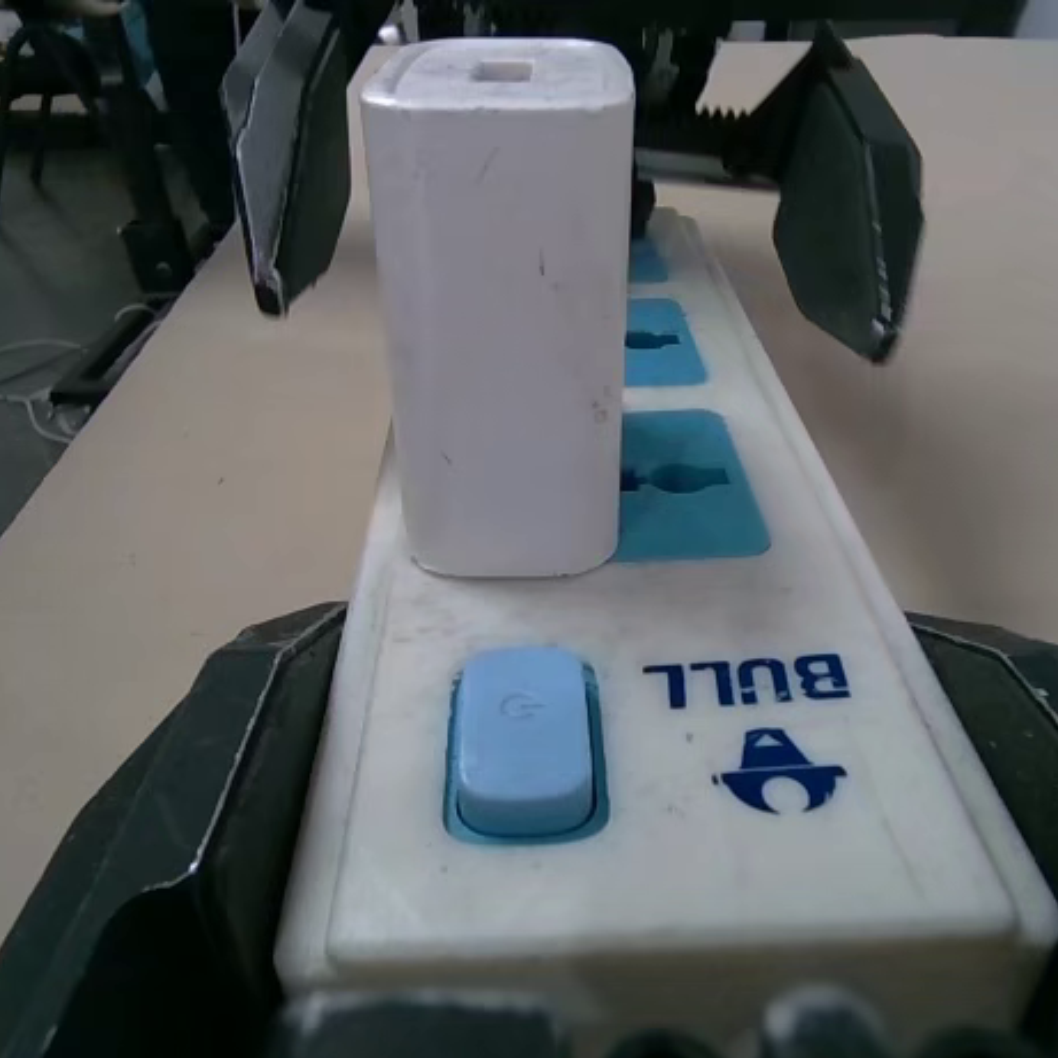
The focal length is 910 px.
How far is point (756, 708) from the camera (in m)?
0.078
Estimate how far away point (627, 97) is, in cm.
7.3
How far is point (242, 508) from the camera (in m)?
0.180
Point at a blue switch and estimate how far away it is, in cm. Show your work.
Location: (517, 737)
Edges: (450, 743), (593, 743)
Size in the image = 593 - 450 = 143 px
True size ~ 1.1 cm
Distance = focal length * true size / size in the image = 910 * 1.1 / 143 = 7.0 cm
